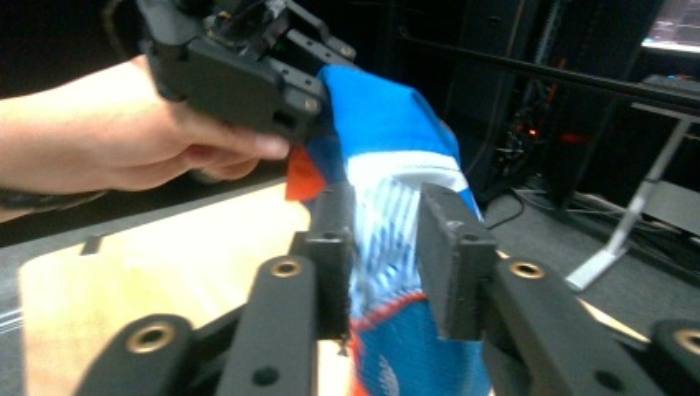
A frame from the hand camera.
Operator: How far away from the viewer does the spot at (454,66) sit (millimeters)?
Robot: 1525 millimeters
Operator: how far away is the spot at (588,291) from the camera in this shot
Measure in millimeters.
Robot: 1406 millimeters
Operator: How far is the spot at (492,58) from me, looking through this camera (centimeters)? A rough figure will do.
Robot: 117 centimeters
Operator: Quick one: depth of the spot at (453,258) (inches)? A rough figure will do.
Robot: 3 inches
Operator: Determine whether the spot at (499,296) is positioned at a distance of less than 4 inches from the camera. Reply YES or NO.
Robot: YES
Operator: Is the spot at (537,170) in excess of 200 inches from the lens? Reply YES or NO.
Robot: NO
